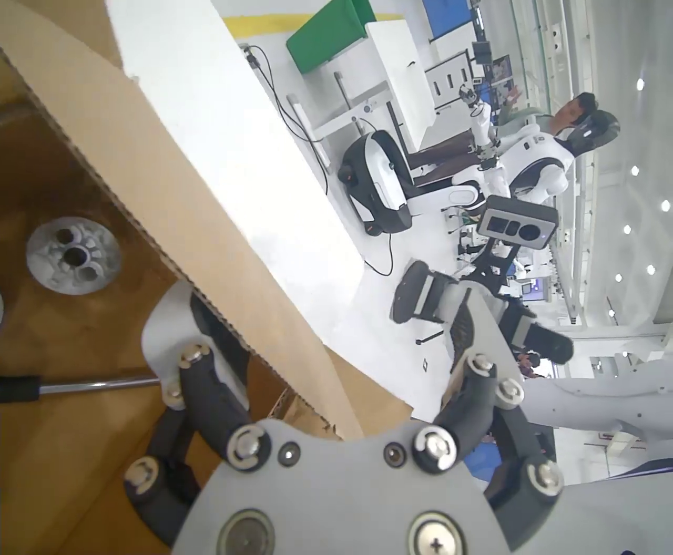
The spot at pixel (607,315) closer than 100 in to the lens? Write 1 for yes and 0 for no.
0
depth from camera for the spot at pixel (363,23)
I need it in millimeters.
Maybe 1336 mm.
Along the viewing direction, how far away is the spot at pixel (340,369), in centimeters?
Looks like 23.8 cm.
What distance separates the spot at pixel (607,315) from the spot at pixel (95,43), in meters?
The distance is about 8.923 m.
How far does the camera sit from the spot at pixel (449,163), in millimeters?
About 2038 mm from the camera.
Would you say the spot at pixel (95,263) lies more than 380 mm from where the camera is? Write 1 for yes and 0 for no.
0
